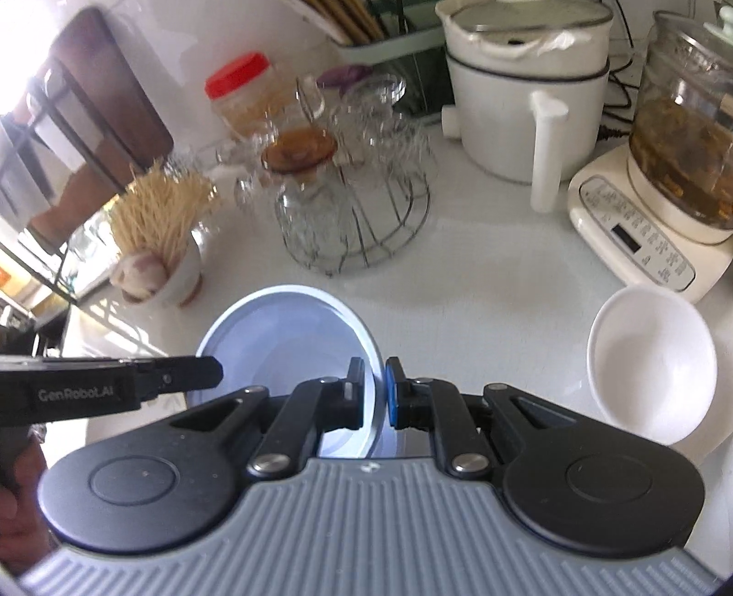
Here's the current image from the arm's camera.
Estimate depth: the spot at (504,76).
Approx. 22.7 centimeters
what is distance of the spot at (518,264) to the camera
Approx. 28.3 centimeters
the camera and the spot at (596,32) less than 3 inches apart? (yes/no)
No
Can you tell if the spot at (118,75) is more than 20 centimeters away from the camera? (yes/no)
Yes
